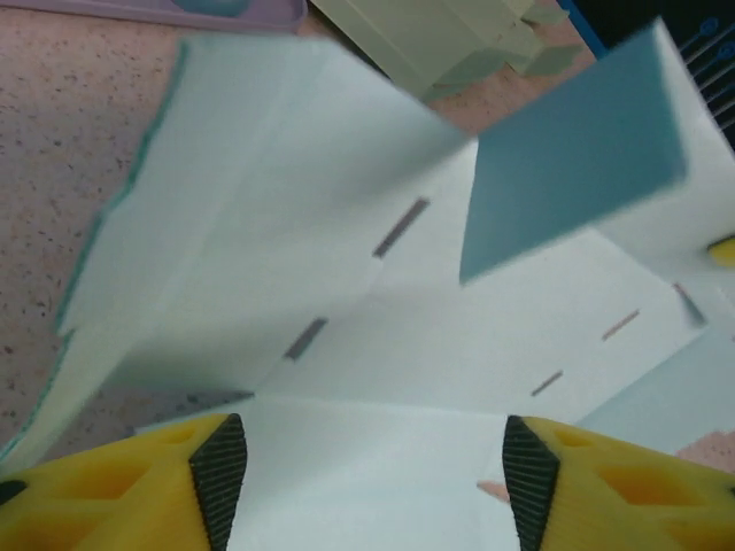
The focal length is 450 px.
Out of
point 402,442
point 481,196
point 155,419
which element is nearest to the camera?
point 481,196

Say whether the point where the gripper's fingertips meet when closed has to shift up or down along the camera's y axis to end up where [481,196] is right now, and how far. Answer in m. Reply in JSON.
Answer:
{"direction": "up", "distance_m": 0.051}

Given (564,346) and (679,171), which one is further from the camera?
(564,346)

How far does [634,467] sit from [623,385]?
205 millimetres

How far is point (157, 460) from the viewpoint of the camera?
69mm

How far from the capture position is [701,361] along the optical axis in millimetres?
232

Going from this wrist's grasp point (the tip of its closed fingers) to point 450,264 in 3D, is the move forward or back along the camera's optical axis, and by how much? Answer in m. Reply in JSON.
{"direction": "forward", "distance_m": 0.050}

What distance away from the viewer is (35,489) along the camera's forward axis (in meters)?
0.061

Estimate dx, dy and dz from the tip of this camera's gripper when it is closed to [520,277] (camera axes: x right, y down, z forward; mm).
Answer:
(53, -33, 66)

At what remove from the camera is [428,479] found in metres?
0.222

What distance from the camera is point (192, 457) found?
0.071 metres

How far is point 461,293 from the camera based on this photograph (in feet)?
0.513

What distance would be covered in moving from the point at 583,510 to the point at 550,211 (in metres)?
0.047

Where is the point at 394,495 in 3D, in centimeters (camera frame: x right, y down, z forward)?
(1.3, 10.6, 21.3)

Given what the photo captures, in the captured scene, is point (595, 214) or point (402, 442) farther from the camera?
point (402, 442)

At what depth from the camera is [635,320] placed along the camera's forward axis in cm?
20.2

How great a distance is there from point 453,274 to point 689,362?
0.172 metres

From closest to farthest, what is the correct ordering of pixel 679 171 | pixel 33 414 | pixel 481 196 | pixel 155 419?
1. pixel 679 171
2. pixel 481 196
3. pixel 33 414
4. pixel 155 419

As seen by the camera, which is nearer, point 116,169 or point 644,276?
point 644,276

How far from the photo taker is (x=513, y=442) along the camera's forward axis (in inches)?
3.42

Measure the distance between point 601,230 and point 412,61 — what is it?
0.267m

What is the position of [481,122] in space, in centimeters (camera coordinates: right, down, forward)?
(10.0, -13.3, 38.9)

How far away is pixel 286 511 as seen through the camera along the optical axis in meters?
0.187

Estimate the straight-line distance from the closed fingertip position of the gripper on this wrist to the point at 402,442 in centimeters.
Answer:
12.8

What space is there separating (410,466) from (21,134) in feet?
0.809

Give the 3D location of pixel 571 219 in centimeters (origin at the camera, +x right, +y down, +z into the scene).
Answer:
(3.4, -0.9, 7.5)

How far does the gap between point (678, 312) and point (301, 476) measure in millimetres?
188
